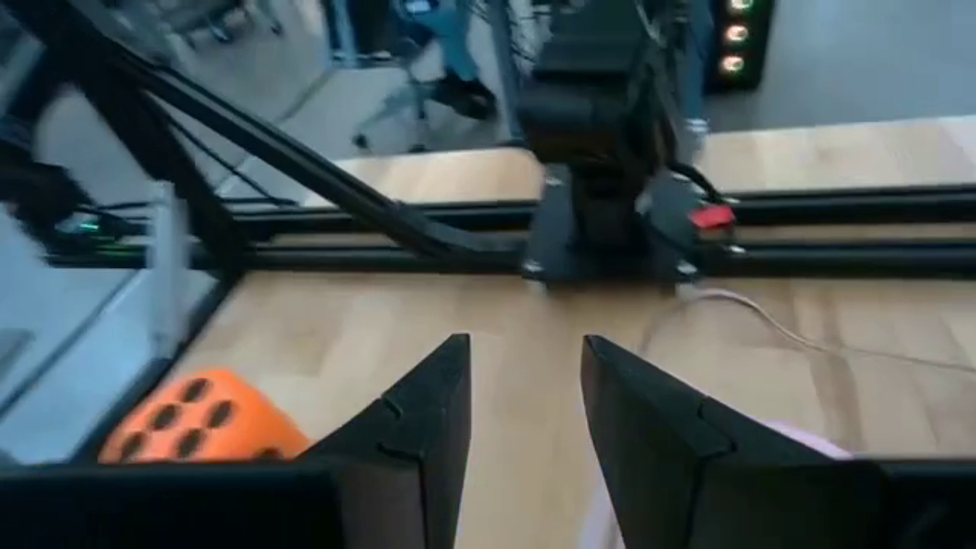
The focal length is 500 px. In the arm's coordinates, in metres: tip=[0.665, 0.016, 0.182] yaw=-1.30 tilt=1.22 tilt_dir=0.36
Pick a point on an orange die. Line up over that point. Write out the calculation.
Orange die: at (192, 415)
Going straight down, the gripper lands: below the image
Gap right in the image ≈ -0.194 m
Gap up in the image ≈ 0.075 m
Image right, in the arm's axes = (cos(yaw), sin(yaw)) = (cos(-1.30), sin(-1.30)) = (0.267, -0.964)
Image up, in the arm's axes = (-sin(yaw), cos(yaw)) = (0.964, 0.267)
Move = gap right × image right + gap up × image up = -0.194 × (0.267, -0.964) + 0.075 × (0.964, 0.267) = (0.021, 0.207) m
Goal = tip + move = (0.665, 0.016) + (0.021, 0.207) = (0.686, 0.223) m
Distance to move = √(0.021² + 0.207²) = 0.208 m
Lined up before moving (within 0.02 m)? 0.208 ≥ 0.02, so no
